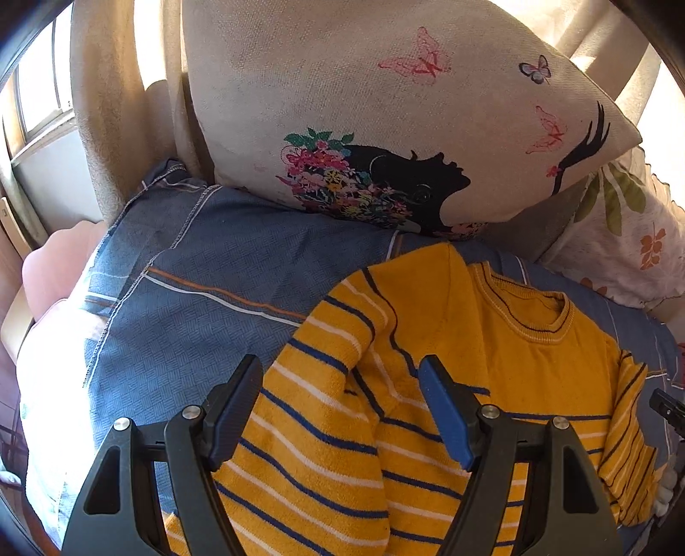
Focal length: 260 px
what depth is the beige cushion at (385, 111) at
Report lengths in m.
The beige cushion at (385, 111) sits about 0.137 metres away.
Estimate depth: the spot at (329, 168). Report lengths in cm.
Around 19.4 centimetres.
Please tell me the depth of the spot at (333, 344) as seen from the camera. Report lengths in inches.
It's 6.5 inches away.
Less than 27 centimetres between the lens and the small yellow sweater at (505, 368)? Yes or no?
Yes.
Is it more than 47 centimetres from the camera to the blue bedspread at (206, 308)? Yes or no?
No.
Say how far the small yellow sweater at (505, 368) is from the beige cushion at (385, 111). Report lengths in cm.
I'd say 22.8 centimetres.
